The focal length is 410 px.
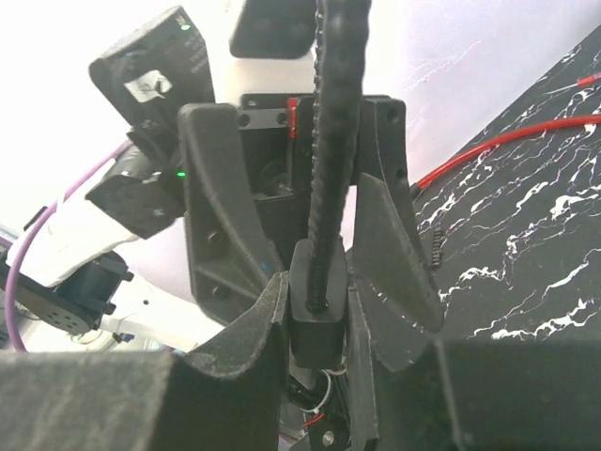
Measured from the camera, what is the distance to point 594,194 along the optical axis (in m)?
0.48

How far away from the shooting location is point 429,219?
0.68 meters

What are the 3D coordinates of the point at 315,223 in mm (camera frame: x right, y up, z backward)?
(4, 1, -98)

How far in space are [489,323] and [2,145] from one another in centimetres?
78.5

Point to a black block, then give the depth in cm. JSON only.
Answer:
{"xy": [315, 315], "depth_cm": 12.1}

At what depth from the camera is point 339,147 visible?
0.08 m

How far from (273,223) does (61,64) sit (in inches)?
23.86

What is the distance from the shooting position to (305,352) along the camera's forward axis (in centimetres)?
12.5

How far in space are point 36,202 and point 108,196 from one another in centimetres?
54.3

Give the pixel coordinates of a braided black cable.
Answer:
(334, 113)

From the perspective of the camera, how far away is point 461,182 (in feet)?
2.22

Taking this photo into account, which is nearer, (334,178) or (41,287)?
(334,178)

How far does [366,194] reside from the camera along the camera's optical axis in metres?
0.21

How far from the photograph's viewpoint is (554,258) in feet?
1.55

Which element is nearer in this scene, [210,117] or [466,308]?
[210,117]

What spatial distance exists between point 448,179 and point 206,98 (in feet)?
1.85

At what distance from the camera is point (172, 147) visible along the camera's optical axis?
0.28 m

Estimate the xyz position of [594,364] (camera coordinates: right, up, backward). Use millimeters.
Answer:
(24, -11, -31)

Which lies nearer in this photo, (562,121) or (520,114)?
(562,121)
